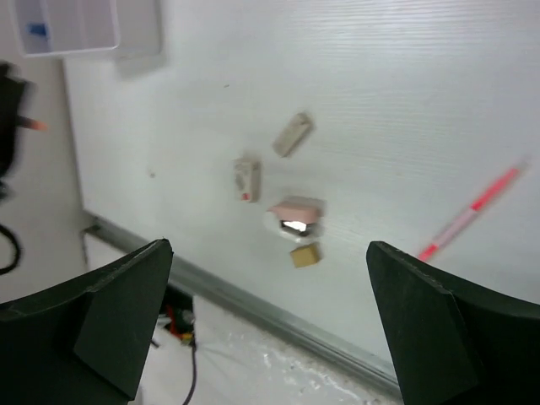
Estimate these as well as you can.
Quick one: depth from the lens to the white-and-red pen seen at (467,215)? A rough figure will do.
Estimated at 12 inches.

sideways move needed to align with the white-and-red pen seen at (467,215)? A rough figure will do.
7 inches to the right, more or less.

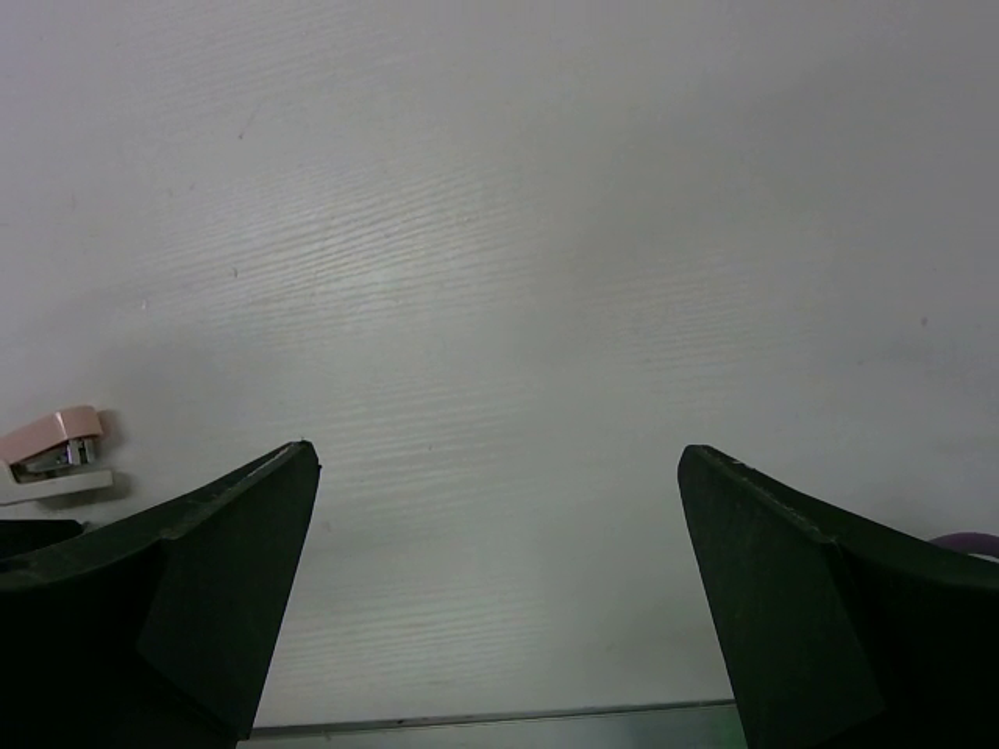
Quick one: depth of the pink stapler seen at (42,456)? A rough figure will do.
Estimated at 12 inches.

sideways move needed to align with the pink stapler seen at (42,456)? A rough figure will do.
9 inches to the left, more or less.

